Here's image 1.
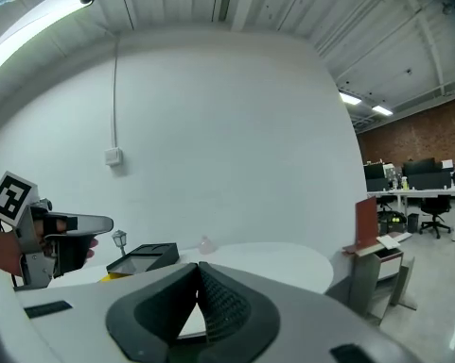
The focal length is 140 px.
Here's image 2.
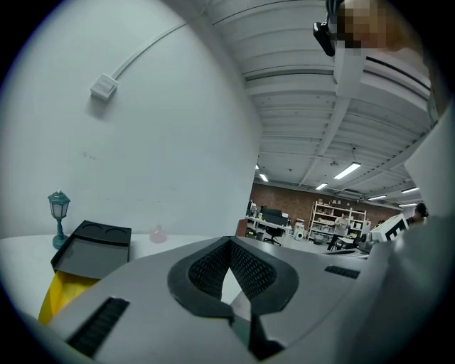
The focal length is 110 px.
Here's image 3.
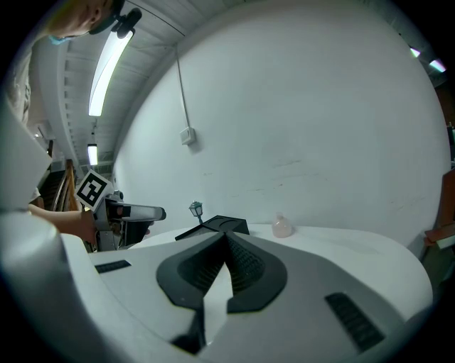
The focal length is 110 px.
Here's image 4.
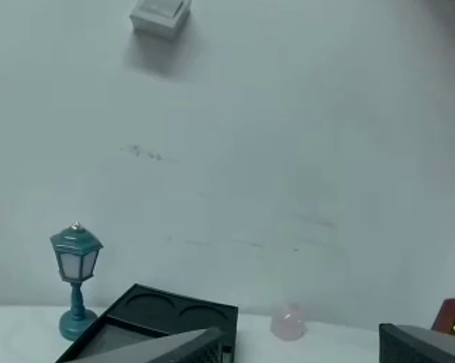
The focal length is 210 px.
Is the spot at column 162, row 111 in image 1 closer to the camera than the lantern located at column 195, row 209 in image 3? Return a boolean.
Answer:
False
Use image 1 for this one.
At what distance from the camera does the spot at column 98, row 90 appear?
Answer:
65.7 centimetres
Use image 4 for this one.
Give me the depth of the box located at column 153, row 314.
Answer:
30.4 centimetres
